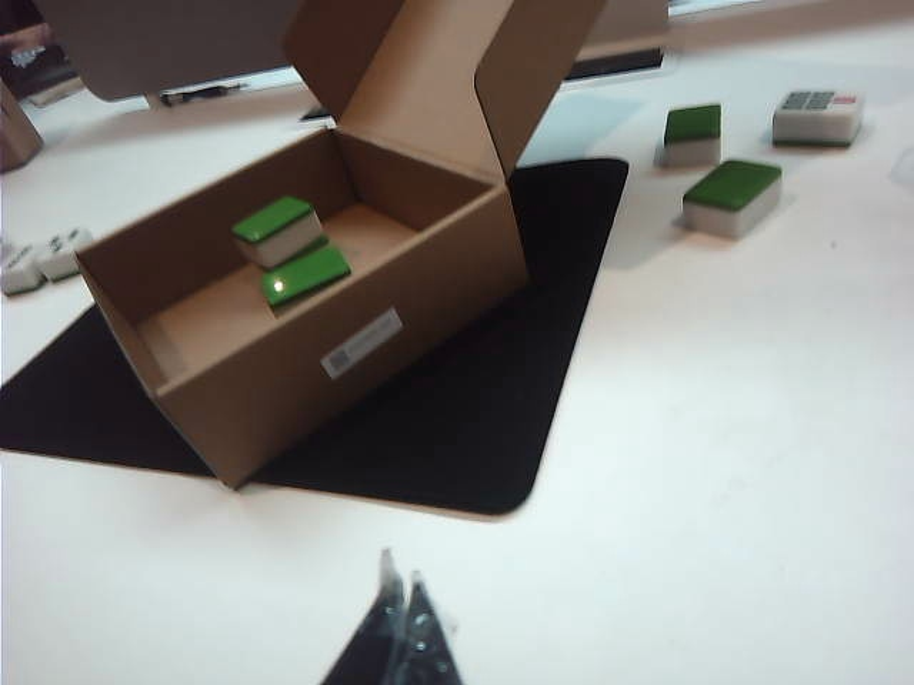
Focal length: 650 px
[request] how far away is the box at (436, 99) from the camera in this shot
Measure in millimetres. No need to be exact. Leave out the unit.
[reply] 396
